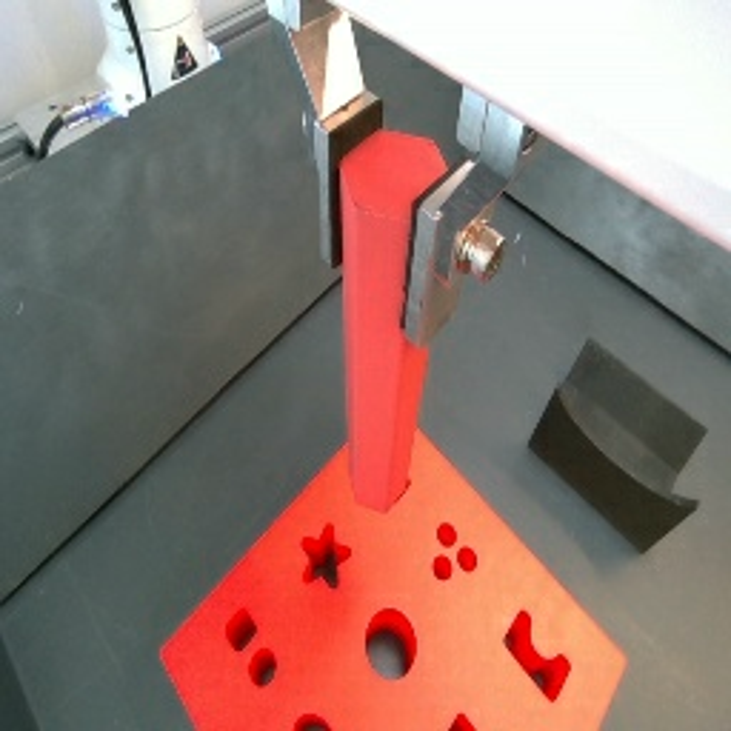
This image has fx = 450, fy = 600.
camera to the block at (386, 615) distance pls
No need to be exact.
0.33 meters
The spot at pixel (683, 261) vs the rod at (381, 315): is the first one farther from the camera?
Yes
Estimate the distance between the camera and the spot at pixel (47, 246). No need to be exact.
0.36 meters
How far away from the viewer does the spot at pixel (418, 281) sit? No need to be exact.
0.12 meters
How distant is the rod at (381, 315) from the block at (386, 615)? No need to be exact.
0.24 meters
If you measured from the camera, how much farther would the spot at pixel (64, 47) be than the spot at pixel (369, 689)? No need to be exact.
0.32 meters
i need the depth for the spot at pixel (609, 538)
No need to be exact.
0.40 meters
